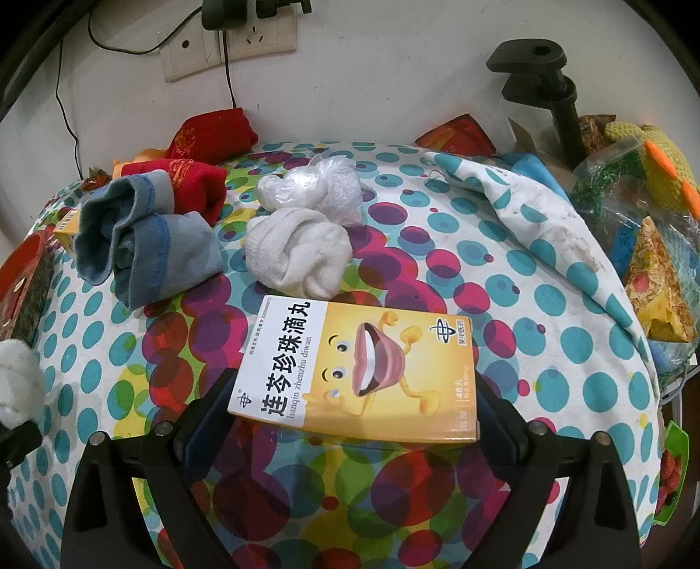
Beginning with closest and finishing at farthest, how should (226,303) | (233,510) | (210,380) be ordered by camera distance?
(233,510) < (210,380) < (226,303)

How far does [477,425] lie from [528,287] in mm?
114

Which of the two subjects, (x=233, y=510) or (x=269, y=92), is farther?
(x=269, y=92)

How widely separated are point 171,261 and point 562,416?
0.227 meters

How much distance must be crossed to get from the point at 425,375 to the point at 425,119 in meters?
0.281

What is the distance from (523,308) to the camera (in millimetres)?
139

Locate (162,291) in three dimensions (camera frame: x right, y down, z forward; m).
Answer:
(-0.109, -0.003, 0.131)

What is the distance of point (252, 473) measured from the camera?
91mm

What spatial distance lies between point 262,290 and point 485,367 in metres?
0.127

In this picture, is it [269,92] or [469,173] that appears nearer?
[469,173]

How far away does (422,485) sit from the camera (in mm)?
88

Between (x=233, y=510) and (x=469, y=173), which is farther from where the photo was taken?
(x=469, y=173)

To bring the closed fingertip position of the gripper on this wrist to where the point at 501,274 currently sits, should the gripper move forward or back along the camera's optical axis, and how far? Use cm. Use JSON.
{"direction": "forward", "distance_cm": 2.6}

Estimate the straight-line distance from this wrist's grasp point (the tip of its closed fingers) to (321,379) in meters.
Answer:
0.044

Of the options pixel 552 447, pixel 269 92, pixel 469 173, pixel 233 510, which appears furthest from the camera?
pixel 269 92

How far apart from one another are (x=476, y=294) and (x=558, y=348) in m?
0.063

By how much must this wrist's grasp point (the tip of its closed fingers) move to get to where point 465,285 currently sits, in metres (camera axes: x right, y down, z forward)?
(0.069, -0.044, 0.021)

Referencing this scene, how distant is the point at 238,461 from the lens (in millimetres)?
94

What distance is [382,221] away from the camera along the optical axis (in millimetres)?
184

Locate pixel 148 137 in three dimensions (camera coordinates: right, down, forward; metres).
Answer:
(-0.288, -0.230, 0.255)

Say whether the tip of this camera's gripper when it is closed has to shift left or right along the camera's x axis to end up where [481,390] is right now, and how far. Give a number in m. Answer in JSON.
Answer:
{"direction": "right", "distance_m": 0.048}

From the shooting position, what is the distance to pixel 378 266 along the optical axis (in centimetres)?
15.8

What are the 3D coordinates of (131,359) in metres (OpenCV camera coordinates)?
(-0.130, 0.038, 0.120)

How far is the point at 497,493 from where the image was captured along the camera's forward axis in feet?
0.267

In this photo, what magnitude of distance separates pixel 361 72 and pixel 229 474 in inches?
13.31

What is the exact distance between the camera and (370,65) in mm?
201

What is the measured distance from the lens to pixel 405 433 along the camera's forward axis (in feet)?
0.251
